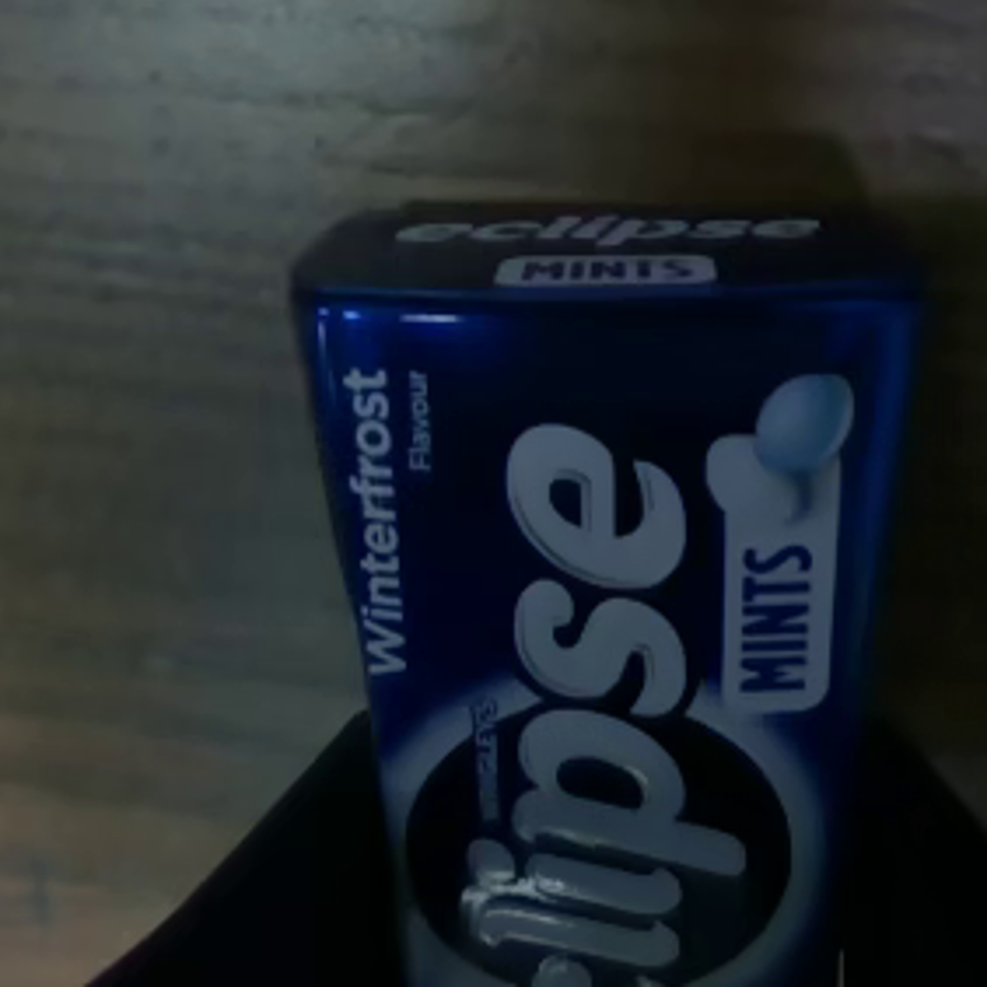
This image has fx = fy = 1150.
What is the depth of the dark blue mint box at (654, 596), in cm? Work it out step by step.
Real span ≈ 3.3 cm
Opposite edges: (355, 596), (876, 596)
Span in the image = 876 − 355 = 521 px
Depth = focal length × real span ÷ span in the image = 1150 × 3.3 ÷ 521 = 7.3 cm
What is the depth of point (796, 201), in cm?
8.9
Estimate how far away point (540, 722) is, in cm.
7.5
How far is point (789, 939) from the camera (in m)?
0.06
